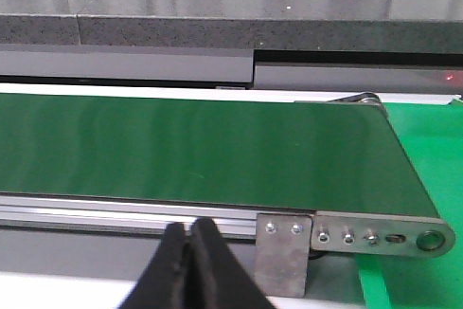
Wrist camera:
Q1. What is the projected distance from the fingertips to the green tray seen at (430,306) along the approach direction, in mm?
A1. 149

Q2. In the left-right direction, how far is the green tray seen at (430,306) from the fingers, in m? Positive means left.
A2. -0.154

